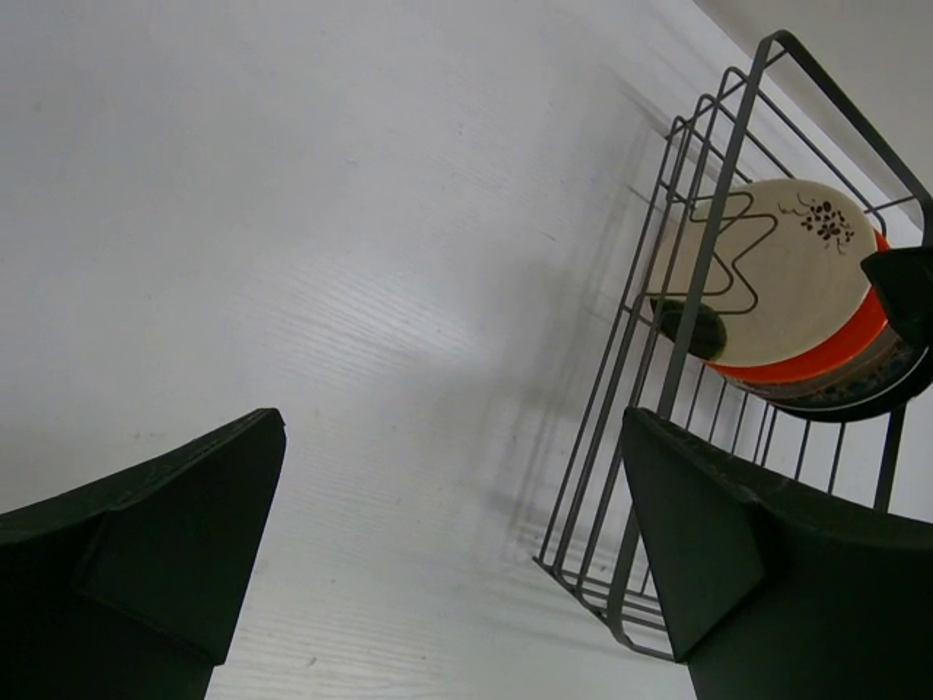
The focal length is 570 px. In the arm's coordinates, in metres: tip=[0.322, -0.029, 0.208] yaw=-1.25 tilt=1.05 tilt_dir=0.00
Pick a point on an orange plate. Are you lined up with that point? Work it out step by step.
Orange plate: pixel (869, 320)
Going straight down, the gripper lands at: (288, 411)
Gap right in the picture ≈ 0.335 m
Gap up in the picture ≈ 0.057 m
Picture right, in the arm's axes = (cos(yaw), sin(yaw)) = (cos(-1.25), sin(-1.25)) = (0.315, -0.949)
Picture up, in the arm's axes = (-sin(yaw), cos(yaw)) = (0.949, 0.315)
Move = gap right · picture right + gap up · picture up = 0.335 · (0.315, -0.949) + 0.057 · (0.949, 0.315) = (0.160, -0.300) m
Goal = tip + move = (0.322, -0.029) + (0.160, -0.300) = (0.482, -0.329) m
Length of the move = √(0.160² + (-0.300)²) = 0.340 m
Lined up (within 0.02 m)? 0.340 ≥ 0.02, so no
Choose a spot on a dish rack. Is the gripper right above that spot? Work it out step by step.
Dish rack: pixel (744, 131)
Going straight down, the gripper lands at: (288, 411)
Gap right in the picture ≈ 0.246 m
Gap up in the picture ≈ 0.171 m
Picture right, in the arm's axes = (cos(yaw), sin(yaw)) = (cos(-1.25), sin(-1.25)) = (0.315, -0.949)
Picture up, in the arm's axes = (-sin(yaw), cos(yaw)) = (0.949, 0.315)
Move = gap right · picture right + gap up · picture up = 0.246 · (0.315, -0.949) + 0.171 · (0.949, 0.315) = (0.240, -0.180) m
Goal = tip + move = (0.322, -0.029) + (0.240, -0.180) = (0.562, -0.209) m
Length of the move = √(0.240² + (-0.180)²) = 0.300 m
Lined up (within 0.02 m)? 0.300 ≥ 0.02, so no
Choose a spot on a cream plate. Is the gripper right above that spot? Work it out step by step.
Cream plate: pixel (785, 283)
Going straight down, the gripper lands at: (288, 411)
Gap right in the picture ≈ 0.305 m
Gap up in the picture ≈ 0.085 m
Picture right, in the arm's axes = (cos(yaw), sin(yaw)) = (cos(-1.25), sin(-1.25)) = (0.315, -0.949)
Picture up, in the arm's axes = (-sin(yaw), cos(yaw)) = (0.949, 0.315)
Move = gap right · picture right + gap up · picture up = 0.305 · (0.315, -0.949) + 0.085 · (0.949, 0.315) = (0.177, -0.263) m
Goal = tip + move = (0.322, -0.029) + (0.177, -0.263) = (0.499, -0.292) m
Length of the move = √(0.177² + (-0.263)²) = 0.317 m
Lined up (within 0.02 m)? 0.317 ≥ 0.02, so no
